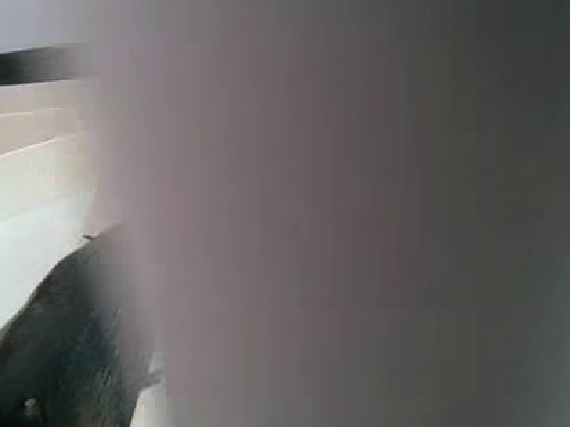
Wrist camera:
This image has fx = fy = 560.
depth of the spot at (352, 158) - 8 cm
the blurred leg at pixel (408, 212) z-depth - 8 cm
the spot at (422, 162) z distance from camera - 7 cm
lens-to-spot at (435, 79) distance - 7 cm
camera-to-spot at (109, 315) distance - 8 cm
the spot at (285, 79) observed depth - 8 cm
